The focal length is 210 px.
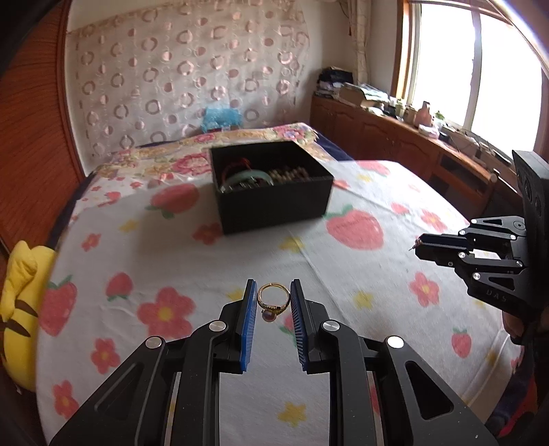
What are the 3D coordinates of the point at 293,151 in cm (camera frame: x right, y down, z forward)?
(2.9, -12.1, 29.7)

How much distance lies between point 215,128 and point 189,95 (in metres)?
0.436

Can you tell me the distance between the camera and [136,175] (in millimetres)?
866

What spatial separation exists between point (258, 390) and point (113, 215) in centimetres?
29.4

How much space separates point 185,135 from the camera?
1751 millimetres

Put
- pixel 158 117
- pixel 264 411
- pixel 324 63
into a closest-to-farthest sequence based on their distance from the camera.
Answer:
1. pixel 264 411
2. pixel 158 117
3. pixel 324 63

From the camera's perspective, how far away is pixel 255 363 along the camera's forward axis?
13.3cm

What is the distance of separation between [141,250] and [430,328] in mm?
314

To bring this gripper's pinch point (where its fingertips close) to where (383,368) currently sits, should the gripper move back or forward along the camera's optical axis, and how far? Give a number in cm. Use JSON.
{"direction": "back", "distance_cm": 7.6}

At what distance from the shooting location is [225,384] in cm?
11.9

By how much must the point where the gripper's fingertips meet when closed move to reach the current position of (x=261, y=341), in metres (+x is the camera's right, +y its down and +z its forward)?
(-0.010, 0.048, 0.015)

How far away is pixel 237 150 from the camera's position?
0.943 feet

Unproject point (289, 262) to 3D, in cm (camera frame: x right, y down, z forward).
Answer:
(1.5, 2.8, 20.5)

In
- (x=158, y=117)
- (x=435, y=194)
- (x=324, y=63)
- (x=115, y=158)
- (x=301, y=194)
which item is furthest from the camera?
(x=324, y=63)

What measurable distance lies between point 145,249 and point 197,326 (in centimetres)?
11.3

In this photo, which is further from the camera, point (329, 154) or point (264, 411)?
point (329, 154)

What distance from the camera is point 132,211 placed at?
253 mm

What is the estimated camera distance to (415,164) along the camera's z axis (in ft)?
3.652

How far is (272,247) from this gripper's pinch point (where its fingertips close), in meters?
0.090

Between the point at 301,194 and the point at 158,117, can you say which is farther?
the point at 158,117

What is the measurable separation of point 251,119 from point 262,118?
4.46 inches

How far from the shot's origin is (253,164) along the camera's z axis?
305 mm

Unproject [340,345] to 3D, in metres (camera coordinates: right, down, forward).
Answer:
(0.022, 0.038, 0.062)

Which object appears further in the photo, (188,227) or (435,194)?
(435,194)

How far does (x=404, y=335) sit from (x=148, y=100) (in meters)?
2.152

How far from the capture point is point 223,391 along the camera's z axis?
11.5 cm

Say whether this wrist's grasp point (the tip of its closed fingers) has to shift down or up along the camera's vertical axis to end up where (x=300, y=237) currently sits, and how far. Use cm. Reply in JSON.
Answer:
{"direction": "up", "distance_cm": 3.1}
